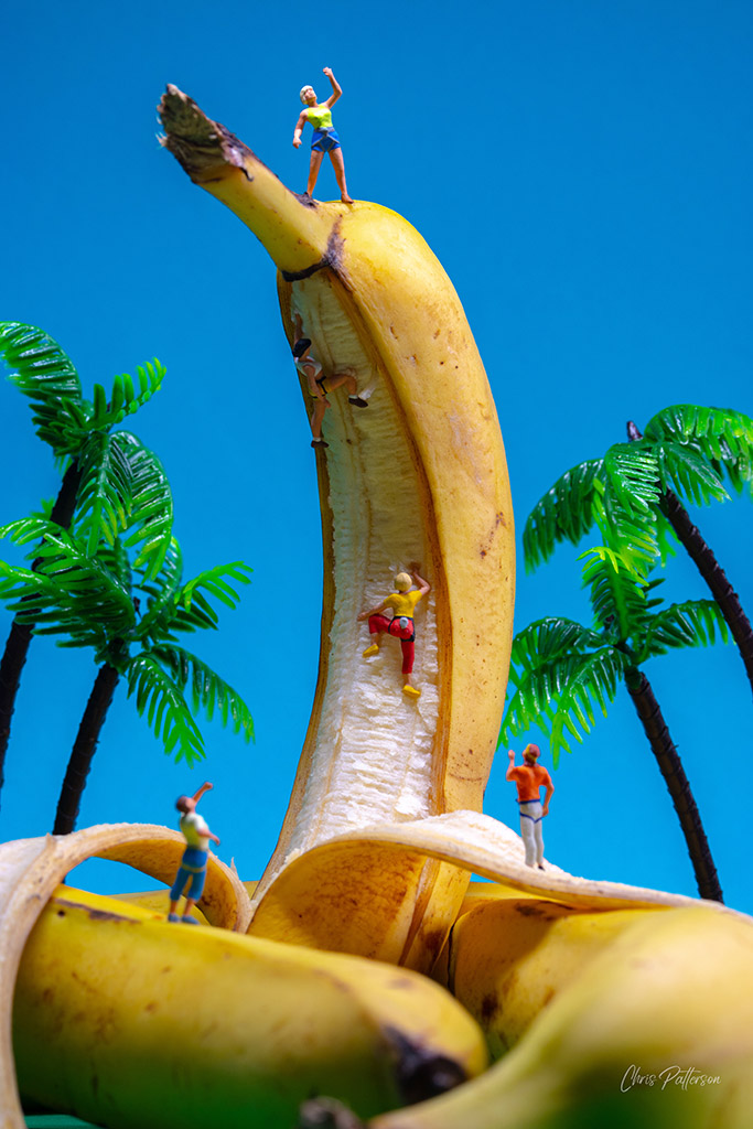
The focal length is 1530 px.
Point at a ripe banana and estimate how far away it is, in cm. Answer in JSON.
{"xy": [376, 526], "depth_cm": 28.2}
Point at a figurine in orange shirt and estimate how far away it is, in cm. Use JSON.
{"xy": [530, 800], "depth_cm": 25.4}
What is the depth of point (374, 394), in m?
0.271
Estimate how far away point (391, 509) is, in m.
0.280
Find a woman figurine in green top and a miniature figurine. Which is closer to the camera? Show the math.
Woman figurine in green top: at (322, 136), depth: about 29.1 cm
Miniature figurine: at (191, 856), depth: about 23.1 cm
Compare the depths: 23.1 < 29.1
Closer to the camera: miniature figurine
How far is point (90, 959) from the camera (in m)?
0.214
